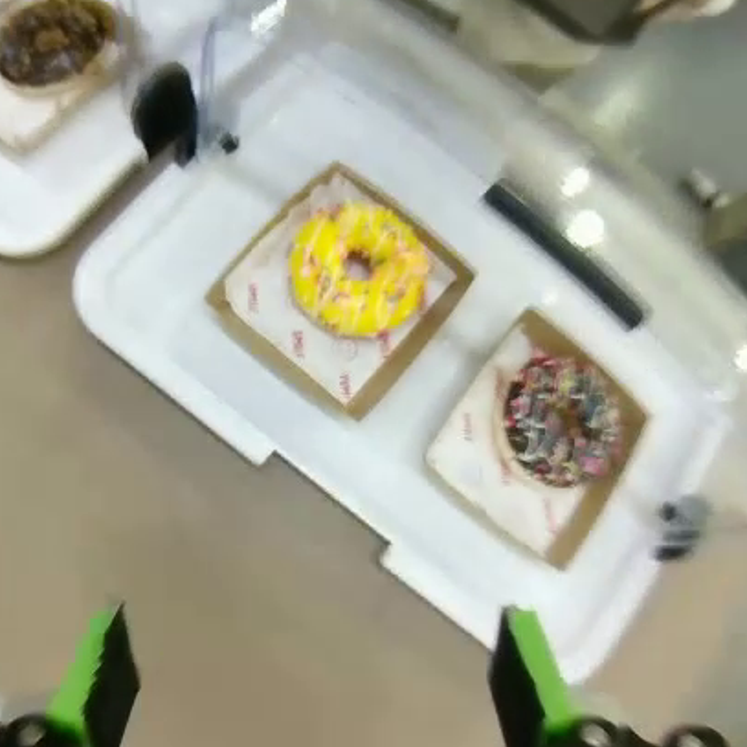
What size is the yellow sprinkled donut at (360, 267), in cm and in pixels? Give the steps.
Real span ~ 9.5 cm
Edges: (290, 268), (430, 268)
Span in the image = 430 - 290 = 140 px
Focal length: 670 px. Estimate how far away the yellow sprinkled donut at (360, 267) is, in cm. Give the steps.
Depth = focal length * real span / span in the image = 670 * 9.5 / 140 = 45.5 cm
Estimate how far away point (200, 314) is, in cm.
44.1
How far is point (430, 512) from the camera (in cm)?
44.2
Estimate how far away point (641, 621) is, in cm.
46.2
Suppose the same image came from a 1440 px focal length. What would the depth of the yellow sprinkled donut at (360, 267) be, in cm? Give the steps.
Depth = focal length * real span / span in the image = 1440 * 9.5 / 140 = 97.7 cm
